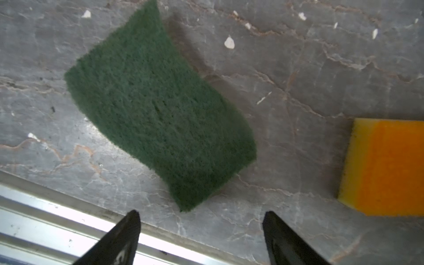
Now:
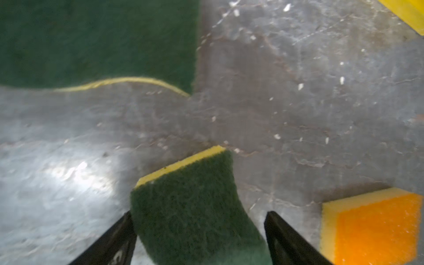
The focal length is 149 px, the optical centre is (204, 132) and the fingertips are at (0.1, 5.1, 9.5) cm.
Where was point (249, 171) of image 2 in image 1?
[261, 55]
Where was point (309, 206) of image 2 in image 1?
[336, 119]
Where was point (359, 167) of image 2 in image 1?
[419, 82]
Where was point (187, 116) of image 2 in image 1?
out of view
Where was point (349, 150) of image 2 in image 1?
[407, 54]
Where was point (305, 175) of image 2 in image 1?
[336, 76]
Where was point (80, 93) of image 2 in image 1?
out of view
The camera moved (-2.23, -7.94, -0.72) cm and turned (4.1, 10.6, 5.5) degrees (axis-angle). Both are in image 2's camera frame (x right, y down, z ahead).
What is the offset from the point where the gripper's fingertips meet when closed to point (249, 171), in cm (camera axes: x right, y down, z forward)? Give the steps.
Same point in image 1: (261, 55)
Lens distortion: small
Without the rotation = (261, 55) rotated by (-4.1, -10.6, -5.5) degrees = (223, 68)
Parallax in y = 68 - 171 = -103 px
Pixels from centre = 68 - 132 = -64 px
Depth = (focal length * move down - pixels from centre * move ahead) / parallax = (149 * (-7.94) - (-64) * (-0.72)) / (-103) = (-1183.06 - 46.08) / (-103) = -1229.14 / (-103) = 11.9 cm
Right of the camera ≈ 3.6 cm
Down from the camera ≈ 2.9 cm
From the fingertips = (right, down, depth) - fingertips = (3.6, 2.9, 11.9) - (0.1, 5.1, 9.5) = (3.5, -2.2, 2.4) cm
Would the fingertips close on that exact spot? no
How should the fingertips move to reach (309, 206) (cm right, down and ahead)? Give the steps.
Same point in image 1: (336, 119)
Lens distortion: small
Without the rotation = (336, 119) rotated by (-4.1, -10.6, -5.5) degrees = (292, 121)
Parallax in y = 121 - 206 = -85 px
Pixels from centre = 121 - 132 = -11 px
Depth = (focal length * move down - pixels from centre * move ahead) / parallax = (149 * (-7.94) - (-11) * (-0.72)) / (-85) = (-1183.06 - 7.92) / (-85) = -1190.98 / (-85) = 14.0 cm
Right of the camera ≈ 10.0 cm
Down from the camera ≈ 6.5 cm
From the fingertips = (right, down, depth) - fingertips = (10.0, 6.5, 14.0) - (0.1, 5.1, 9.5) = (9.9, 1.4, 4.5) cm
Would the fingertips close on that exact spot? no
